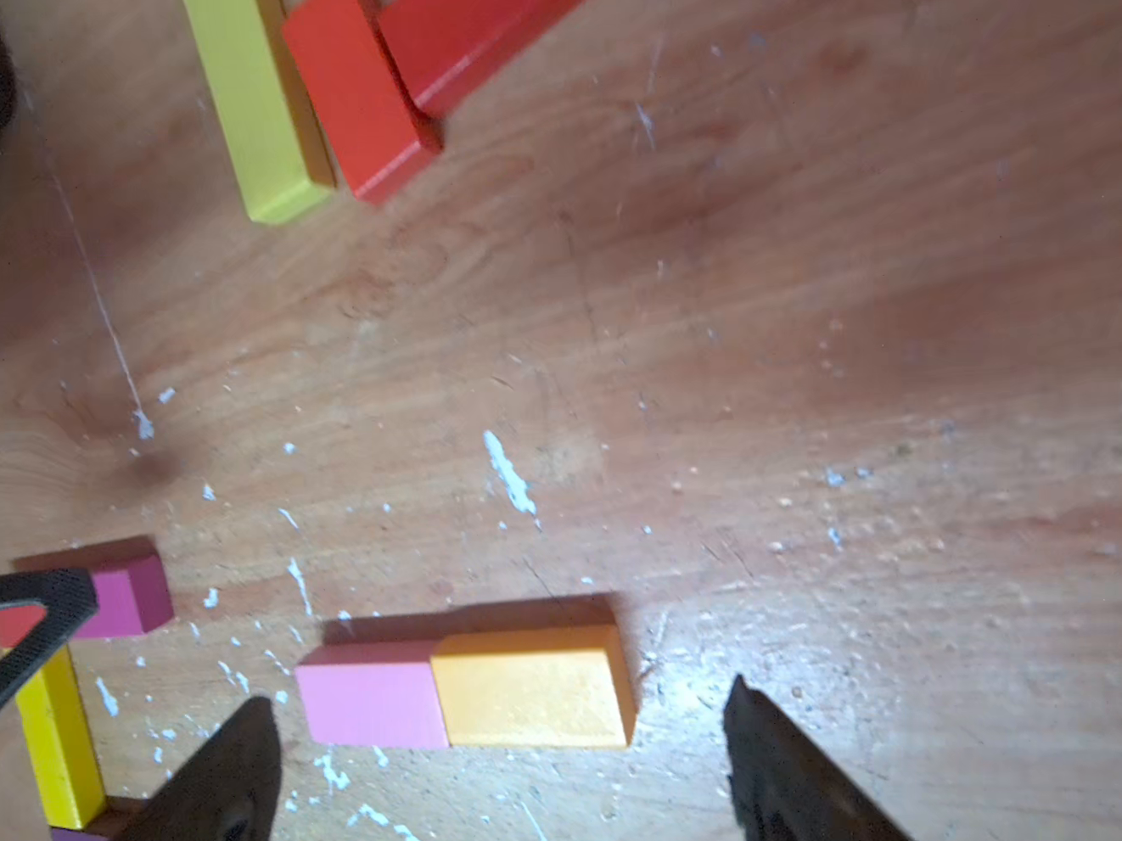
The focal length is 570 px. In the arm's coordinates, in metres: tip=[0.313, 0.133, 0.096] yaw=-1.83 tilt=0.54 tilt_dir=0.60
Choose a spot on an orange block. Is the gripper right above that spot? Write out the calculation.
Orange block: pixel (382, 138)
Going straight down, the gripper lands at: (628, 548)
Offset right in the picture ≈ -0.075 m
Offset up in the picture ≈ 0.116 m
Picture right, in the arm's axes = (cos(yaw), sin(yaw)) = (cos(-1.83), sin(-1.83)) = (-0.256, -0.967)
Picture up, in the arm's axes = (-sin(yaw), cos(yaw)) = (0.967, -0.256)
Move = offset right × picture right + offset up × picture up = -0.075 × (-0.256, -0.967) + 0.116 × (0.967, -0.256) = (0.131, 0.043) m
New position = tip + move = (0.313, 0.133) + (0.131, 0.043) = (0.444, 0.176) m
Length of the move = √(0.131² + 0.043²) = 0.138 m
Lined up (within 0.02 m)? 0.138 ≥ 0.02, so no
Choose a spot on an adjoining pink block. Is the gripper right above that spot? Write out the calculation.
Adjoining pink block: pixel (371, 682)
Going straight down, the gripper lands at: (628, 548)
Offset right in the picture ≈ -0.083 m
Offset up in the picture ≈ -0.053 m
Picture right, in the arm's axes = (cos(yaw), sin(yaw)) = (cos(-1.83), sin(-1.83)) = (-0.256, -0.967)
Picture up, in the arm's axes = (-sin(yaw), cos(yaw)) = (0.967, -0.256)
Move = offset right × picture right + offset up × picture up = -0.083 × (-0.256, -0.967) + (-0.053) × (0.967, -0.256) = (-0.030, 0.094) m
New position = tip + move = (0.313, 0.133) + (-0.030, 0.094) = (0.283, 0.227) m
Length of the move = √((-0.030)² + 0.094²) = 0.099 m
Lined up (within 0.02 m)? 0.099 ≥ 0.02, so no
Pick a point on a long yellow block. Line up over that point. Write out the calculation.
Long yellow block: pixel (48, 700)
Going straight down, the gripper lands at: (628, 548)
Offset right in the picture ≈ -0.289 m
Offset up in the picture ≈ -0.116 m
Picture right, in the arm's axes = (cos(yaw), sin(yaw)) = (cos(-1.83), sin(-1.83)) = (-0.256, -0.967)
Picture up, in the arm's axes = (-sin(yaw), cos(yaw)) = (0.967, -0.256)
Move = offset right × picture right + offset up × picture up = -0.289 × (-0.256, -0.967) + (-0.116) × (0.967, -0.256) = (-0.038, 0.309) m
New position = tip + move = (0.313, 0.133) + (-0.038, 0.309) = (0.275, 0.442) m
Length of the move = √((-0.038)² + 0.309²) = 0.311 m
Already lined up (within 0.02 m)? 0.311 ≥ 0.02, so no
